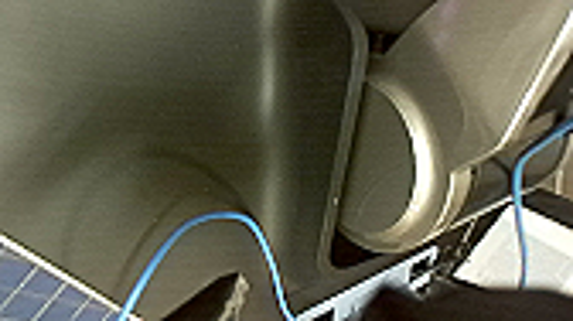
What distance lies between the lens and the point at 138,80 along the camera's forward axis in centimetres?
14.5

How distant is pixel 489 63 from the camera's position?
12.8 cm

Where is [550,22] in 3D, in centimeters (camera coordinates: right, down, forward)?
(10.0, -5.5, 11.3)

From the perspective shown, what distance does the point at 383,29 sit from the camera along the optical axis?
10.17 inches

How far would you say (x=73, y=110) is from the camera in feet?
0.445

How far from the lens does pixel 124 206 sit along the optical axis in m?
0.159

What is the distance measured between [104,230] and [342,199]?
0.142 meters

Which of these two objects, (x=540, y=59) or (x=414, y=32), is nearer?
(x=540, y=59)

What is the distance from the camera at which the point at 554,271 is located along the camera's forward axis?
737 mm

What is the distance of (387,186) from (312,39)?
9.1 cm

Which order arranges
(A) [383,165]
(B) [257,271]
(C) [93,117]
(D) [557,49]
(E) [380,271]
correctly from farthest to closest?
(E) [380,271] → (B) [257,271] → (A) [383,165] → (C) [93,117] → (D) [557,49]

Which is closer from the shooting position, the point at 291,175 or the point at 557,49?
the point at 557,49

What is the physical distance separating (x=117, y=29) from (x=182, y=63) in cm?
3.1

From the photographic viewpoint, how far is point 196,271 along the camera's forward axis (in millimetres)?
195

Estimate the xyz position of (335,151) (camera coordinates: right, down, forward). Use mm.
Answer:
(31, -10, 179)

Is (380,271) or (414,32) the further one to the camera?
(380,271)

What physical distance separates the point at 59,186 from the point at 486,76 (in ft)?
0.645

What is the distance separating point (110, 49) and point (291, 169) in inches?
4.59

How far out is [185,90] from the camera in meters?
0.158

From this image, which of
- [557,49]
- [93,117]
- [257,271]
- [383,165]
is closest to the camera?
[557,49]

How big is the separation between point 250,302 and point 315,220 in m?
0.087

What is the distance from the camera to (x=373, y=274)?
1.041 feet

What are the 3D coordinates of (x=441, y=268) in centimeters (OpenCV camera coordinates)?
(19.9, 12.4, 38.1)
